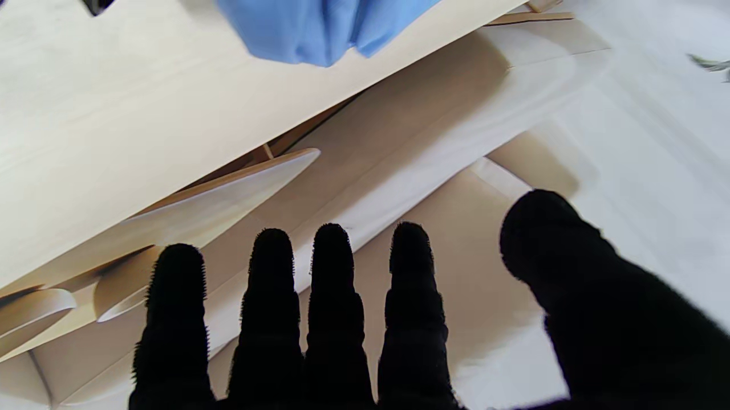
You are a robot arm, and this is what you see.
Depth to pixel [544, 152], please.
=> 20.0 in from the camera.
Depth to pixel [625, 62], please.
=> 23.6 in from the camera.
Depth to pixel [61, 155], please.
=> 8.4 in from the camera.
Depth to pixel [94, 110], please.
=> 7.9 in from the camera.
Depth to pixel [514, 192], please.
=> 17.8 in from the camera.
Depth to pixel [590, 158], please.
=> 20.4 in from the camera.
